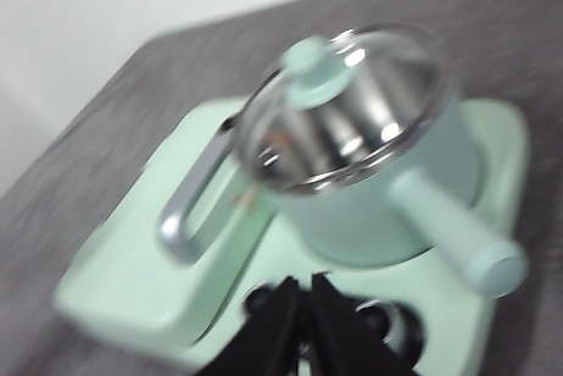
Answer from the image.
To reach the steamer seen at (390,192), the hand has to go right.
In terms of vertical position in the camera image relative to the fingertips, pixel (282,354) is further down.
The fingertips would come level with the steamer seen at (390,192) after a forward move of 7 in.
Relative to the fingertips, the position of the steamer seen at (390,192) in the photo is higher.
